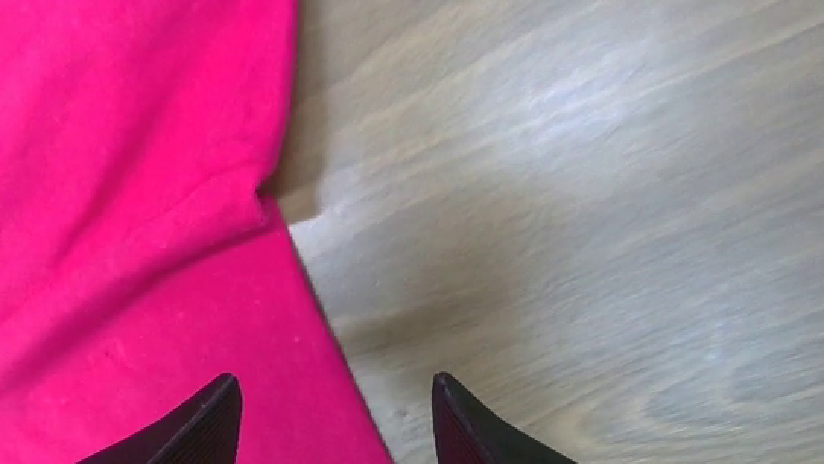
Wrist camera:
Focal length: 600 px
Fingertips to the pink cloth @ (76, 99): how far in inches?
5.1 in
